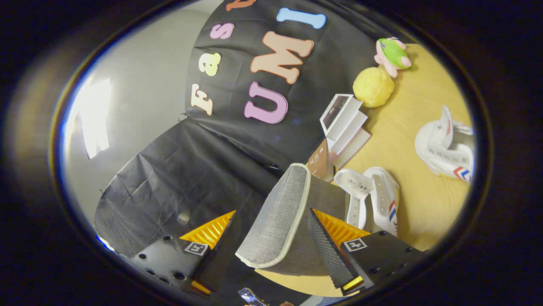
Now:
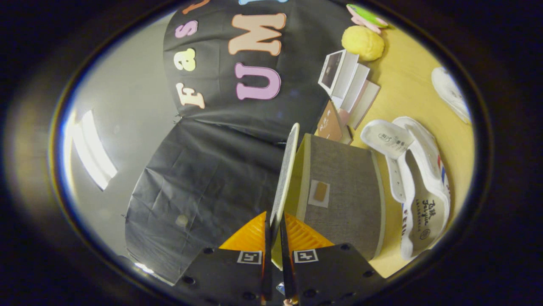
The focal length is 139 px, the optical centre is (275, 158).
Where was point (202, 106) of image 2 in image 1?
[209, 112]
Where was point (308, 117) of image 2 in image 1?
[303, 148]
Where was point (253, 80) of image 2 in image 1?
[262, 102]
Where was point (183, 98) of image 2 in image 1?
[194, 100]
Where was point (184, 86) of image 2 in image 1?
[199, 89]
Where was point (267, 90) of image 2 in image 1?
[272, 114]
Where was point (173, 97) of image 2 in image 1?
[186, 95]
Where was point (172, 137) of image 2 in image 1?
[172, 133]
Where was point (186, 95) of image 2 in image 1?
[197, 98]
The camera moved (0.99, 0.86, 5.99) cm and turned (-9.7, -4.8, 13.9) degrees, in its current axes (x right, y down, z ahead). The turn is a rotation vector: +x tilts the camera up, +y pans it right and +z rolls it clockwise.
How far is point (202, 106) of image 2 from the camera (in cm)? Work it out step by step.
In image 1: (209, 112)
Lens distortion: too large to triangulate
Depth by eye ≈ 103.5 cm
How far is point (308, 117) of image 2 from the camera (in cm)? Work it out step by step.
In image 1: (303, 148)
Lens distortion: too large to triangulate
Depth by eye ≈ 89.0 cm
